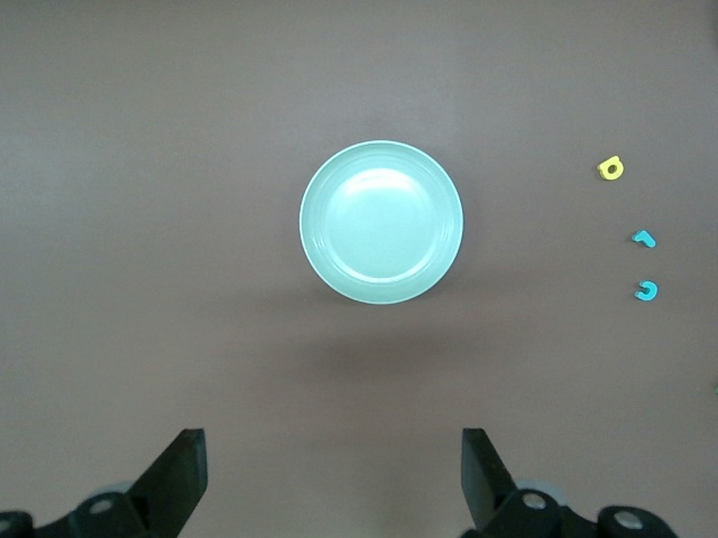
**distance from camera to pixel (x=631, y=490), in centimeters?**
59.7 centimeters

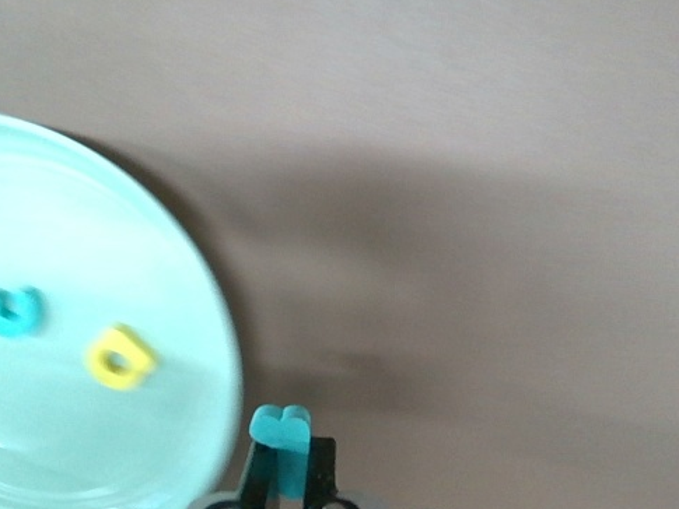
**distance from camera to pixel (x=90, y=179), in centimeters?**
21.0 centimeters

